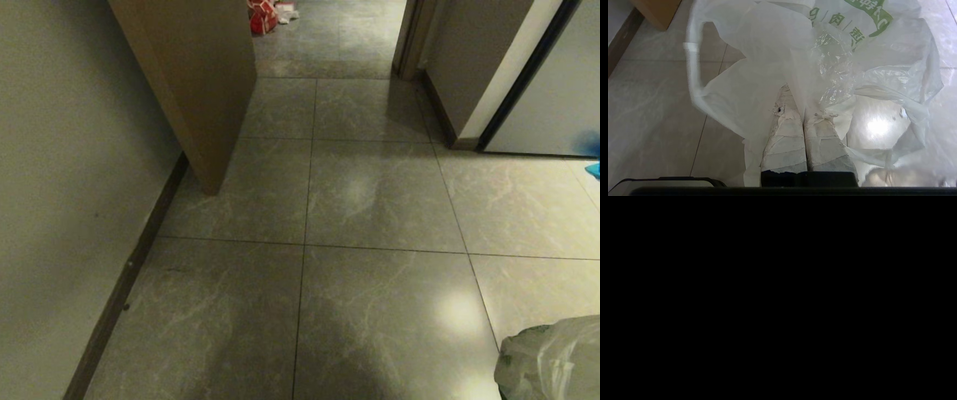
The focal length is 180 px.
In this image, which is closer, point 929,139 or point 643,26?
point 929,139

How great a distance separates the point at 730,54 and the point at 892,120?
2.726ft

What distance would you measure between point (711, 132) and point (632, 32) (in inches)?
33.03

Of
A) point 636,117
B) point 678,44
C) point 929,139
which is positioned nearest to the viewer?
point 929,139

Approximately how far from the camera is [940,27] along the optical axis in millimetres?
916

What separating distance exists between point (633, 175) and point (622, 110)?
1.091ft

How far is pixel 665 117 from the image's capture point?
0.791 meters

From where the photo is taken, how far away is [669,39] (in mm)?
1011

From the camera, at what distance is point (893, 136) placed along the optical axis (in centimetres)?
68.7

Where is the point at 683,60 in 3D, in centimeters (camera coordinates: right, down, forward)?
(-53.1, -20.3, 93.6)

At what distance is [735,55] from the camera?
926mm

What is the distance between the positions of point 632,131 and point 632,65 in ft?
1.297

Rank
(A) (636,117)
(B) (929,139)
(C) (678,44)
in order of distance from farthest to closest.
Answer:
(C) (678,44) > (A) (636,117) > (B) (929,139)

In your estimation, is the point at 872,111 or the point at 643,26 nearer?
the point at 872,111

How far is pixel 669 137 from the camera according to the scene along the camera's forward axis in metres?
0.748

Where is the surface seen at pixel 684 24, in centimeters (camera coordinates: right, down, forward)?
(-58.7, -44.1, 104.7)

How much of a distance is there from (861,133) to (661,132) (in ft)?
2.789

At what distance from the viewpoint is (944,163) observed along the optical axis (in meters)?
0.633

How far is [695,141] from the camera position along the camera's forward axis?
733 millimetres

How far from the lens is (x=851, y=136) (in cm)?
70.1

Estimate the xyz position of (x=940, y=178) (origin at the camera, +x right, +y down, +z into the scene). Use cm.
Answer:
(56.6, 28.8, 61.3)

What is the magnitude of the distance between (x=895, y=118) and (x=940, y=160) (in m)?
0.206
